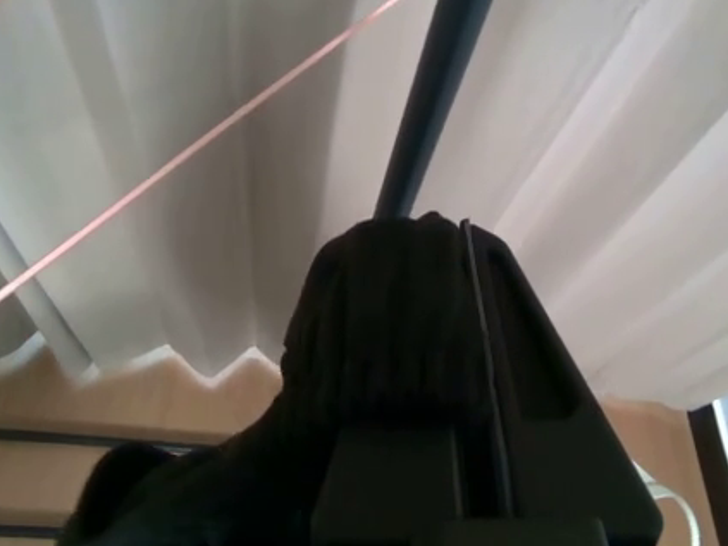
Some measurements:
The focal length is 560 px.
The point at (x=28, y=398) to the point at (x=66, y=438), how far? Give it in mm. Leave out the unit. 120
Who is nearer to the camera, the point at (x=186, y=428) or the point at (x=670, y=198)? point at (x=670, y=198)
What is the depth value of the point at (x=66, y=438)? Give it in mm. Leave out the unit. 1134
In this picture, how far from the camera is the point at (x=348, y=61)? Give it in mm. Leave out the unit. 503
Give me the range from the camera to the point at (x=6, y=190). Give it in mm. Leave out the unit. 688
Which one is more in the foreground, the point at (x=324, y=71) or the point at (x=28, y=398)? point at (x=324, y=71)
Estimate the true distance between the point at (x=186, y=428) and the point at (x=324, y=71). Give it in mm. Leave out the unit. 893
